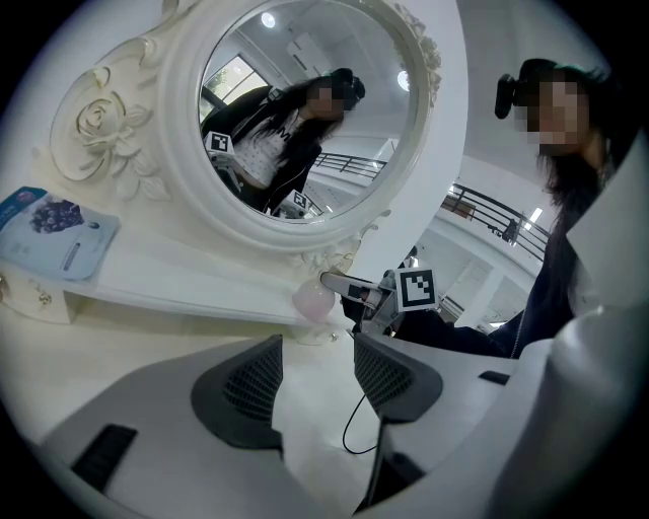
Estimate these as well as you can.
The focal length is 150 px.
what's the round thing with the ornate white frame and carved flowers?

it's a mirror.

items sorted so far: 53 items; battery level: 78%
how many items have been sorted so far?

53 items

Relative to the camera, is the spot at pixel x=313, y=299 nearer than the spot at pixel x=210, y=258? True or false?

False.

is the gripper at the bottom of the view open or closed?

it's open, with a gap between its two jaws.

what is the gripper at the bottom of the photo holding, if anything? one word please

nothing

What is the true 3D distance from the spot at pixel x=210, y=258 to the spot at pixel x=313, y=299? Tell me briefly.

About 0.19 m.

